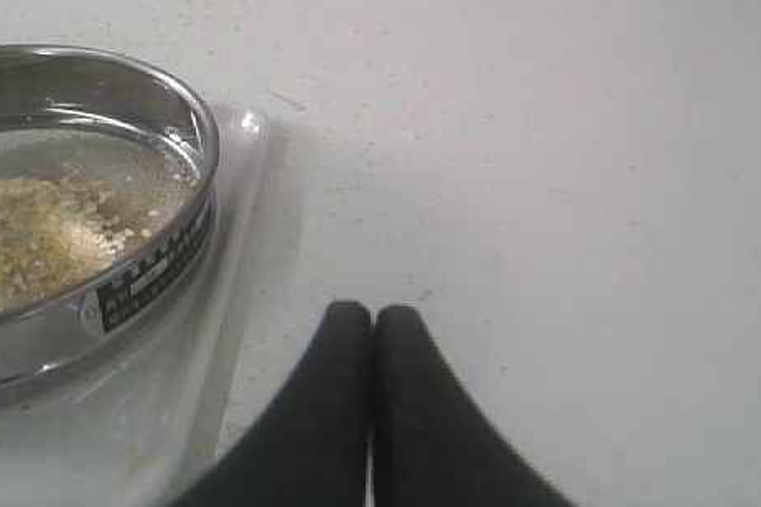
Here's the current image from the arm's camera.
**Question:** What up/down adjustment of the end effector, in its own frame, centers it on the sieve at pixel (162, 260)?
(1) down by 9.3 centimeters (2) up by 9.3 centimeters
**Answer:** 1

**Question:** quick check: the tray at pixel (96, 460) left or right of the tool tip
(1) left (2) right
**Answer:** 1

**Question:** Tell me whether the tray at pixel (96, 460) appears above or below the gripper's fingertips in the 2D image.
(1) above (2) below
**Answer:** 2

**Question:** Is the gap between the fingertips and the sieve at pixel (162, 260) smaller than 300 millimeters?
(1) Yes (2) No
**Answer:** 1

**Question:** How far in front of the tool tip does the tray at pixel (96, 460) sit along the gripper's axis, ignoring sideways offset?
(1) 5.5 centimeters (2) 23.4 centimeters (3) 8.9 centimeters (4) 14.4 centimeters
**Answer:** 4

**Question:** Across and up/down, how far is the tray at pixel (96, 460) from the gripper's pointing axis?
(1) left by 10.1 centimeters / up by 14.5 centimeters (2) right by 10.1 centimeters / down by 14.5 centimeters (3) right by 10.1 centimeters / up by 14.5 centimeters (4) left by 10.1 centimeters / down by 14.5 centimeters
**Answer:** 4

